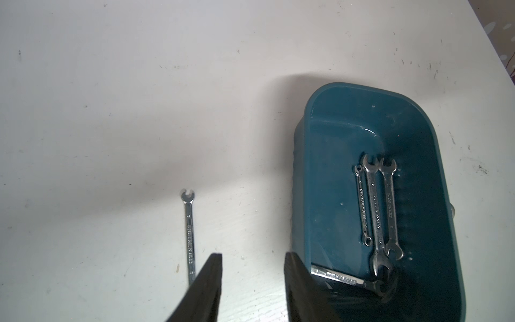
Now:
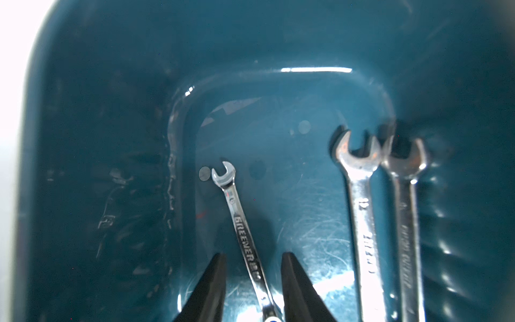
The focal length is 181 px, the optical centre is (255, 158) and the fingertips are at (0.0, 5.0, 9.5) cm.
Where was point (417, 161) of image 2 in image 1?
[393, 167]
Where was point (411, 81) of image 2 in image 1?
[390, 138]
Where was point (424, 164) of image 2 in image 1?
[395, 169]
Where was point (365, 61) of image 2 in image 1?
[373, 127]
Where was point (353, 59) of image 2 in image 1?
[368, 125]
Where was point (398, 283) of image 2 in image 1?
[386, 216]
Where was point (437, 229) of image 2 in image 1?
[400, 193]
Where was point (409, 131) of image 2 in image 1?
[389, 156]
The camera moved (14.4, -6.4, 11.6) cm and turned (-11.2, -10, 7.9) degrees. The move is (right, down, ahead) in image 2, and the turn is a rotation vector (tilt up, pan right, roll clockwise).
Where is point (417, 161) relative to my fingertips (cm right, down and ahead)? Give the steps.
Same point in image 1: (393, 167)
Lens distortion: small
With the camera's turn undone = (393, 167) rotated by (11.2, 10, -7.9) degrees = (453, 104)
Shift in y = 104 − 161 = -57 px
Pixels from centre = 104 − 158 = -54 px
Depth = (focal length × move down − pixels from centre × move ahead) ÷ shift = (181 × (-6.4) − (-54) × 11.6) ÷ (-57) = (-1158.4 − (-626.4)) ÷ (-57) = -532 ÷ (-57) = 9.3 cm
Right of the camera = (x − centre x) × depth ÷ focal length = (417 − 255) × 9.3 ÷ 181 = 8.3 cm
Down from the camera = (y − centre y) × depth ÷ focal length = (161 − 158) × 9.3 ÷ 181 = 0.2 cm
From the fingertips = (right, down, depth) − fingertips = (8.3, 0.2, 9.3) − (0.0, 5.0, 9.5) = (8.3, -4.8, -0.2) cm
If I closed now, would that point be between the fingertips? no
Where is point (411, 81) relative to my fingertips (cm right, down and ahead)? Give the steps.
Same point in image 1: (390, 138)
Lens distortion: small
With the camera's turn undone = (390, 138) rotated by (11.2, 10, -7.9) degrees = (450, 68)
Shift in x = 450 − 411 = 39 px
Pixels from centre = 450 − 255 = 195 px
Depth = (focal length × move right − pixels from centre × move ahead) ÷ shift = (181 × 14.4 − 195 × 11.6) ÷ 39 = (2606.4 − 2262) ÷ 39 = 344.4 ÷ 39 = 8.8 cm
Right of the camera ≈ 7.7 cm
Down from the camera ≈ -3.5 cm
From the fingertips = (right, down, depth) − fingertips = (7.7, -3.5, 8.8) − (0.0, 5.0, 9.5) = (7.7, -8.5, -0.7) cm
If I closed now, would that point be between the fingertips? no
